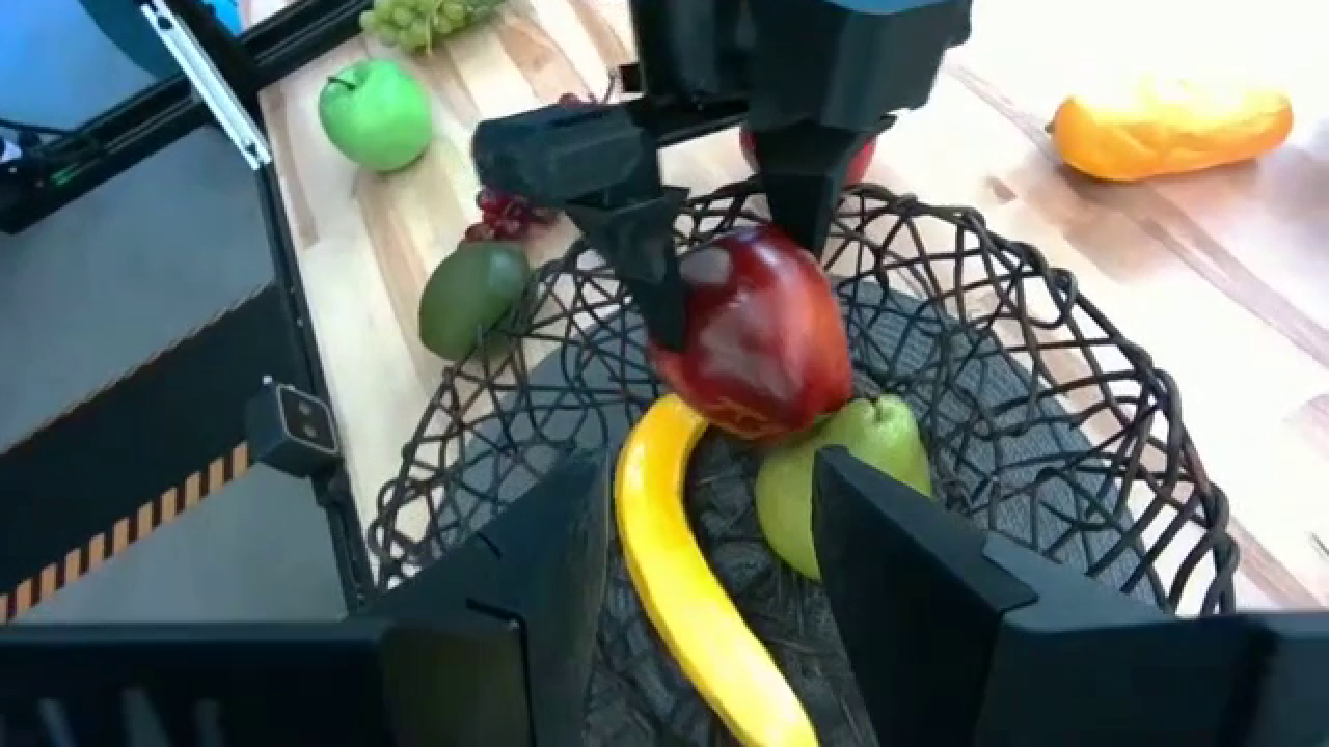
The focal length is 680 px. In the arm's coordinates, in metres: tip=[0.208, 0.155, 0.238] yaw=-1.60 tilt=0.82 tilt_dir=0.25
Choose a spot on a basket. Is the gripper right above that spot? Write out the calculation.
Basket: at (1045, 403)
Spot straight below the gripper: (832, 614)
Gap right in the picture ≈ 0.115 m
Gap up in the picture ≈ 0.099 m
Picture right, in the arm's axes = (cos(yaw), sin(yaw)) = (cos(-1.60), sin(-1.60)) = (-0.029, -1.000)
Picture up, in the arm's axes = (-sin(yaw), cos(yaw)) = (1.000, -0.029)
Move = gap right × picture right + gap up × picture up = 0.115 × (-0.029, -1.000) + 0.099 × (1.000, -0.029) = (0.096, -0.118) m
Goal = tip + move = (0.208, 0.155) + (0.096, -0.118) = (0.304, 0.037) m
Distance to move = √(0.096² + (-0.118)²) = 0.152 m
Lined up (within 0.02 m)? 0.152 ≥ 0.02, so no
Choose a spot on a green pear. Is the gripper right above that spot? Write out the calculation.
Green pear: at (875, 426)
Spot straight below the gripper: (832, 614)
Gap right in the picture ≈ 0.028 m
Gap up in the picture ≈ 0.064 m
Picture right, in the arm's axes = (cos(yaw), sin(yaw)) = (cos(-1.60), sin(-1.60)) = (-0.029, -1.000)
Picture up, in the arm's axes = (-sin(yaw), cos(yaw)) = (1.000, -0.029)
Move = gap right × picture right + gap up × picture up = 0.028 × (-0.029, -1.000) + 0.064 × (1.000, -0.029) = (0.063, -0.030) m
Goal = tip + move = (0.208, 0.155) + (0.063, -0.030) = (0.271, 0.125) m
Distance to move = √(0.063² + (-0.030)²) = 0.070 m
Lined up (within 0.02 m)? 0.070 ≥ 0.02, so no
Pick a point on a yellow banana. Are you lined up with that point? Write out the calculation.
Yellow banana: at (727, 662)
Spot straight below the gripper: (832, 614)
Gap right in the picture ≈ -0.041 m
Gap up in the picture ≈ -0.023 m
Picture right, in the arm's axes = (cos(yaw), sin(yaw)) = (cos(-1.60), sin(-1.60)) = (-0.029, -1.000)
Picture up, in the arm's axes = (-sin(yaw), cos(yaw)) = (1.000, -0.029)
Move = gap right × picture right + gap up × picture up = -0.041 × (-0.029, -1.000) + (-0.023) × (1.000, -0.029) = (-0.022, 0.042) m
Goal = tip + move = (0.208, 0.155) + (-0.022, 0.042) = (0.186, 0.197) m
Distance to move = √((-0.022)² + 0.042²) = 0.047 m
Lined up (within 0.02 m)? 0.047 ≥ 0.02, so no
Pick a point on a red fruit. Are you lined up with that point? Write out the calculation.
Red fruit: at (758, 374)
Spot straight below the gripper: (832, 614)
Gap right in the picture ≈ -0.012 m
Gap up in the picture ≈ 0.078 m
Picture right, in the arm's axes = (cos(yaw), sin(yaw)) = (cos(-1.60), sin(-1.60)) = (-0.029, -1.000)
Picture up, in the arm's axes = (-sin(yaw), cos(yaw)) = (1.000, -0.029)
Move = gap right × picture right + gap up × picture up = -0.012 × (-0.029, -1.000) + 0.078 × (1.000, -0.029) = (0.078, 0.010) m
Goal = tip + move = (0.208, 0.155) + (0.078, 0.010) = (0.286, 0.165) m
Distance to move = √(0.078² + 0.010²) = 0.079 m
Lined up (within 0.02 m)? 0.079 ≥ 0.02, so no
